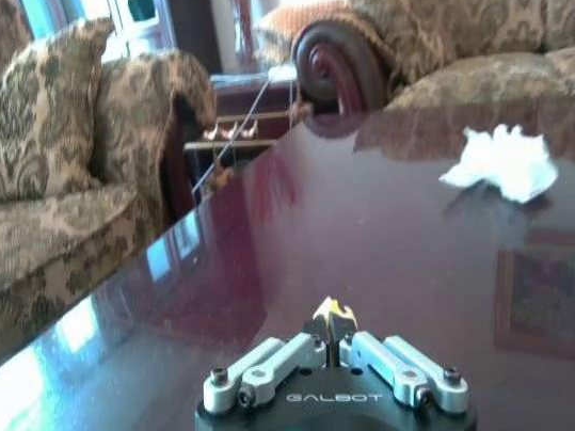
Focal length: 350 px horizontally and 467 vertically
How far back is the spot at column 352, row 97 relative to the spot at column 144, row 328, as seen by the camera in centimeters?
approx. 88 centimetres
Is the separation between the spot at column 524, row 188 and the camera under 41 centimetres? Answer yes or no.
yes
Estimate the distance that separates the spot at column 524, row 188 and the spot at column 264, row 171. [centimeters]
approx. 36 centimetres
What distance is the spot at column 124, row 141 from the camera at in centimeters?
approx. 92 centimetres
What's the as-the-crow-flies distance from the spot at column 144, row 328 to the spot at column 352, row 97 in centimeters?
approx. 101 centimetres
